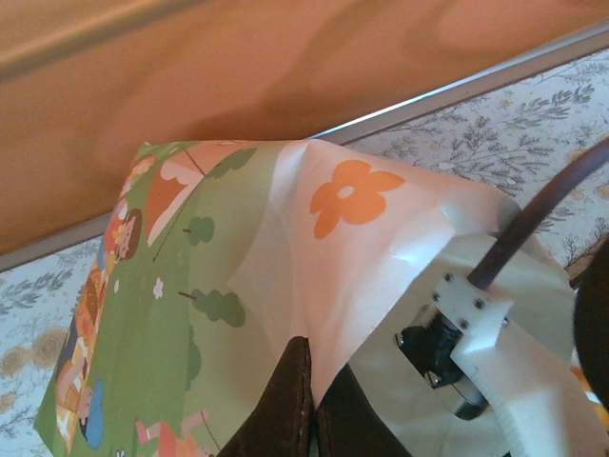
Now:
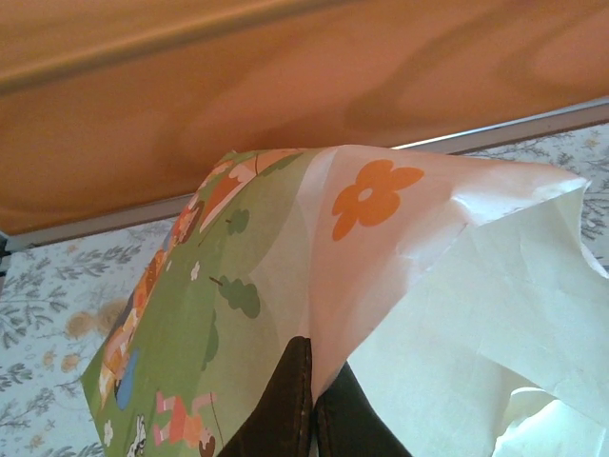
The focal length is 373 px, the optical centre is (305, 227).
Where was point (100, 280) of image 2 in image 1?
[32, 311]
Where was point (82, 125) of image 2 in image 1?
out of view
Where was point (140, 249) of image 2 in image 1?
[72, 273]
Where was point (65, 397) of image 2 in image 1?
[3, 439]
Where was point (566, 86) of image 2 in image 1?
[476, 51]
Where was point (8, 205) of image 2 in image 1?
out of view
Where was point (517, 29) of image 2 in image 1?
[414, 0]
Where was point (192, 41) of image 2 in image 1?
[79, 48]
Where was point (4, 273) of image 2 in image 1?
out of view
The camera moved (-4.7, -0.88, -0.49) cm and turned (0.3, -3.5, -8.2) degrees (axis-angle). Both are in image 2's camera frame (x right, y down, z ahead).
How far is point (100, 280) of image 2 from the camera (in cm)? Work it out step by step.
In image 1: (32, 311)
Lens distortion: small
Corrected for the turn = (32, 311) rotated by (-0.3, 3.5, 8.2) degrees = (56, 273)
Disparity in x = 56 − 100 = -44 px
Pixels from centre = 56 − 305 = -249 px
Depth = (focal length × move right − pixels from centre × move ahead) ÷ disparity = (373 × (-4.7) − (-249) × (-0.49)) ÷ (-44) = (-1753.1 − 122.01) ÷ (-44) = -1875.11 ÷ (-44) = 42.6 cm
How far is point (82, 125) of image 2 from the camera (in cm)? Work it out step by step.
In image 1: out of view, so can't triangulate
Depth by eye ≈ 37.0 cm
